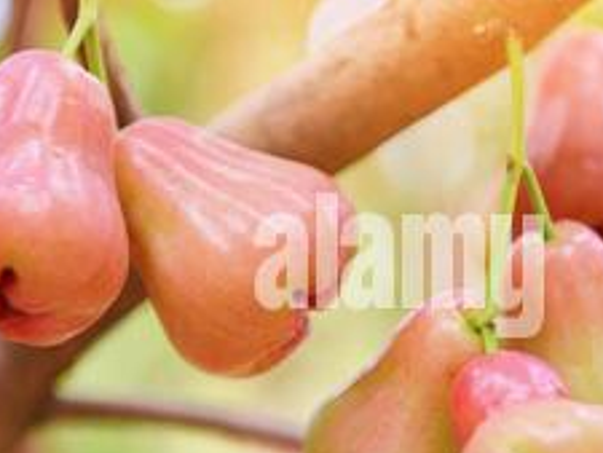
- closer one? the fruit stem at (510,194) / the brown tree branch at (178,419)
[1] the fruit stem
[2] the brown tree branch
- 1
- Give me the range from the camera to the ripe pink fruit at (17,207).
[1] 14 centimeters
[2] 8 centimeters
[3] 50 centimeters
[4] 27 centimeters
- 3
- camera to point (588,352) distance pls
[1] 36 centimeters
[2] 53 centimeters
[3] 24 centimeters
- 2
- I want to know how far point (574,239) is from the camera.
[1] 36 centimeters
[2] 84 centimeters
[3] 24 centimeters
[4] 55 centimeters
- 4
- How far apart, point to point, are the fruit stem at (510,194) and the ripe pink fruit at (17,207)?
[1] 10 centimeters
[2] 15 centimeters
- 1
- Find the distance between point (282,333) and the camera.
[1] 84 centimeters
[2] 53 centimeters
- 2
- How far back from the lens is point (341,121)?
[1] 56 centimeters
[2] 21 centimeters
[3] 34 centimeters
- 1
